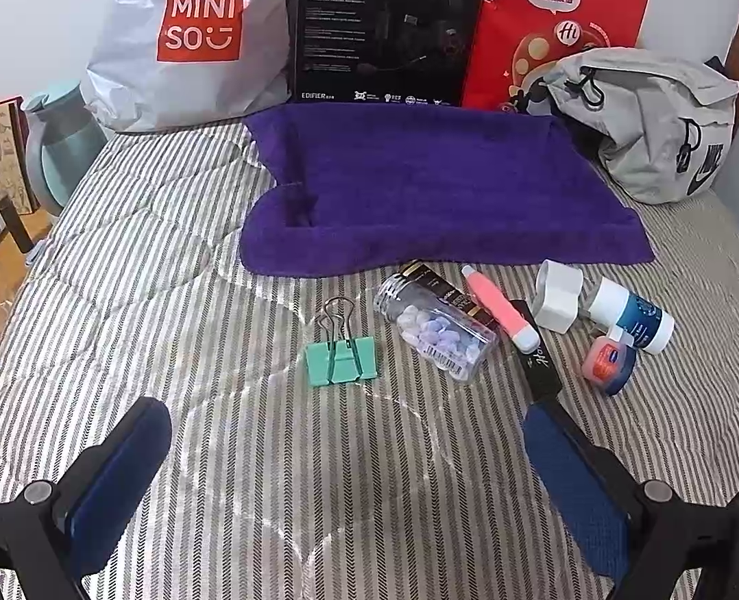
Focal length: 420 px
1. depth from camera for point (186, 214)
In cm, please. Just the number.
34
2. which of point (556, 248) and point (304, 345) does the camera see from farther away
point (556, 248)
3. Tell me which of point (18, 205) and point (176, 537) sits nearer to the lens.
point (176, 537)
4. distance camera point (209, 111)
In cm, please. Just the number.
41
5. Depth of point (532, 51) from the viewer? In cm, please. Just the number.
41
